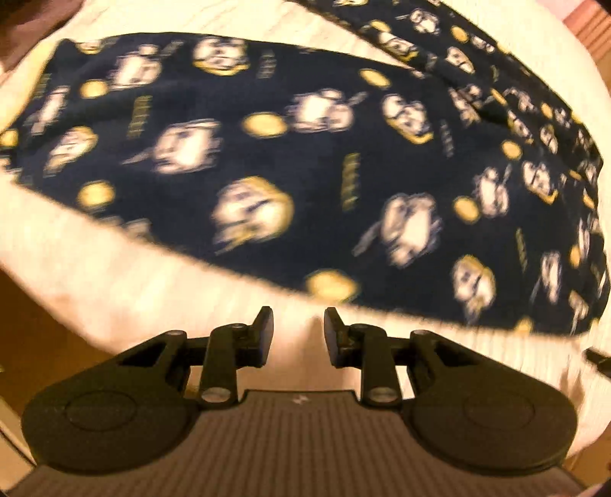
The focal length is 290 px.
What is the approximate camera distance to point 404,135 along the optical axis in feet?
0.793

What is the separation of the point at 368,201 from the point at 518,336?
177 mm

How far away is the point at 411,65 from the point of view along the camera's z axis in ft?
0.976

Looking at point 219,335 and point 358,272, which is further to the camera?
point 358,272

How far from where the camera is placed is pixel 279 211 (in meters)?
0.203

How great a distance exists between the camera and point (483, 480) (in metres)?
0.035

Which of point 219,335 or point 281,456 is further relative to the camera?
point 219,335

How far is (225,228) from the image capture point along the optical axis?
7.72 inches

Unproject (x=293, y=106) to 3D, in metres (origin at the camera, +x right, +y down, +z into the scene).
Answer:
(-0.007, -0.135, 0.232)

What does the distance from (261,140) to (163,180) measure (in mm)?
82

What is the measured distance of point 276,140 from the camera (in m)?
0.218

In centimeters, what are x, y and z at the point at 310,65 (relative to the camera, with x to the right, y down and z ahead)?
(0.9, -19.6, 24.9)

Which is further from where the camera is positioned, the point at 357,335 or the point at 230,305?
the point at 230,305

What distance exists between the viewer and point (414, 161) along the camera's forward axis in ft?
0.766

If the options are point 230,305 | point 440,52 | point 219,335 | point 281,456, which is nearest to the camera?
point 281,456

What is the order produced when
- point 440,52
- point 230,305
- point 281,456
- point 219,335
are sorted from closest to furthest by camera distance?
point 281,456
point 219,335
point 230,305
point 440,52

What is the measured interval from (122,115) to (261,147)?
140 mm

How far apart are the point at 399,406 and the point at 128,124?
0.277m

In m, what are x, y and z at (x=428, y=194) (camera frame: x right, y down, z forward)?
(0.104, -0.055, 0.224)

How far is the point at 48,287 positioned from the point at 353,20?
0.467 metres

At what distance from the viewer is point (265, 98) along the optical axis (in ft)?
0.756

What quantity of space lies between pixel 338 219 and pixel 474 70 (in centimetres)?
34.2

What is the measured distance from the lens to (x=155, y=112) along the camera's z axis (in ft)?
0.697
